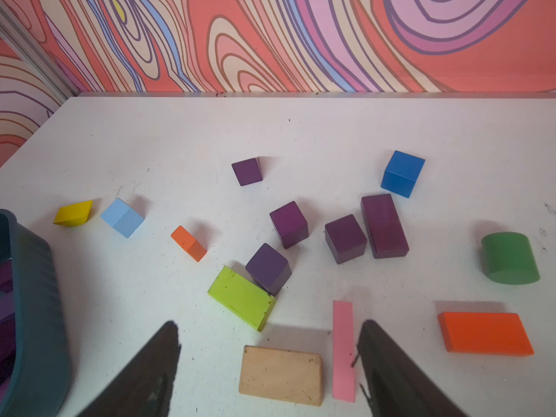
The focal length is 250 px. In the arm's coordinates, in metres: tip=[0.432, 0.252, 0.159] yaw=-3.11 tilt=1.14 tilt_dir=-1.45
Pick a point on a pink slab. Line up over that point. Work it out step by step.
Pink slab: at (343, 350)
Where the gripper would land: (299, 369)
Error right in the image ≈ 0.034 m
Error up in the image ≈ 0.011 m
Image right, in the arm's axes = (cos(yaw), sin(yaw)) = (cos(-3.11), sin(-3.11)) = (-1.000, -0.032)
Image up, in the arm's axes = (-sin(yaw), cos(yaw)) = (0.032, -1.000)
Move = error right × image right + error up × image up = 0.034 × (-1.000, -0.032) + 0.011 × (0.032, -1.000) = (-0.034, -0.012) m
Target = tip + move = (0.432, 0.252) + (-0.034, -0.012) = (0.398, 0.240) m
Length of the move = √((-0.034)² + (-0.012)²) = 0.036 m
Lined up already (within 0.02 m)? 0.036 ≥ 0.02, so no
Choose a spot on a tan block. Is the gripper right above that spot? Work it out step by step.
Tan block: at (280, 374)
Where the gripper would land: (299, 369)
Error right in the image ≈ -0.014 m
Error up in the image ≈ -0.003 m
Image right, in the arm's axes = (cos(yaw), sin(yaw)) = (cos(-3.11), sin(-3.11)) = (-1.000, -0.032)
Image up, in the arm's axes = (-sin(yaw), cos(yaw)) = (0.032, -1.000)
Move = error right × image right + error up × image up = -0.014 × (-1.000, -0.032) + (-0.003) × (0.032, -1.000) = (0.014, 0.003) m
Target = tip + move = (0.432, 0.252) + (0.014, 0.003) = (0.446, 0.255) m
Length of the move = √(0.014² + 0.003²) = 0.014 m
Lined up (within 0.02 m)? 0.014 < 0.02, so yes
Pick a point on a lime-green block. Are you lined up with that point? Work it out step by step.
Lime-green block: at (241, 296)
Where the gripper would land: (299, 369)
Error right in the image ≈ -0.052 m
Error up in the image ≈ 0.056 m
Image right, in the arm's axes = (cos(yaw), sin(yaw)) = (cos(-3.11), sin(-3.11)) = (-1.000, -0.032)
Image up, in the arm's axes = (-sin(yaw), cos(yaw)) = (0.032, -1.000)
Move = error right × image right + error up × image up = -0.052 × (-1.000, -0.032) + 0.056 × (0.032, -1.000) = (0.054, -0.054) m
Target = tip + move = (0.432, 0.252) + (0.054, -0.054) = (0.486, 0.198) m
Length of the move = √(0.054² + (-0.054)²) = 0.076 m
Lined up (within 0.02 m)? 0.076 ≥ 0.02, so no
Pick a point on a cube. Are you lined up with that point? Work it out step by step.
Cube: at (268, 267)
Where the gripper would land: (299, 369)
Error right in the image ≈ -0.023 m
Error up in the image ≈ 0.074 m
Image right, in the arm's axes = (cos(yaw), sin(yaw)) = (cos(-3.11), sin(-3.11)) = (-1.000, -0.032)
Image up, in the arm's axes = (-sin(yaw), cos(yaw)) = (0.032, -1.000)
Move = error right × image right + error up × image up = -0.023 × (-1.000, -0.032) + 0.074 × (0.032, -1.000) = (0.025, -0.073) m
Target = tip + move = (0.432, 0.252) + (0.025, -0.073) = (0.457, 0.179) m
Length of the move = √(0.025² + (-0.073)²) = 0.077 m
Lined up (within 0.02 m)? 0.077 ≥ 0.02, so no
